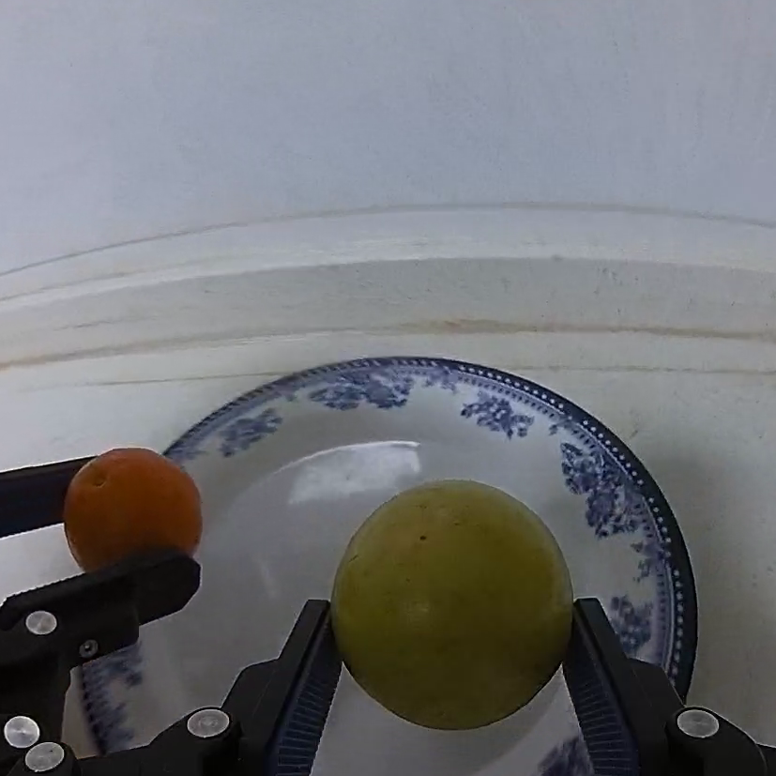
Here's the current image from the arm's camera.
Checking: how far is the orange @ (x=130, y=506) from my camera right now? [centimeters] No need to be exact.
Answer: 13 centimeters from the camera.
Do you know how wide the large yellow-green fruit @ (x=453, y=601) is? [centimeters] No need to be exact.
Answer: Roughly 4 centimeters.
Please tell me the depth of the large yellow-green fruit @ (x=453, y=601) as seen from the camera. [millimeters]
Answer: Close to 91 millimeters.
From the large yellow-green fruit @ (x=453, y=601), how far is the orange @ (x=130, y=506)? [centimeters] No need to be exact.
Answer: Straight line: 9 centimeters.
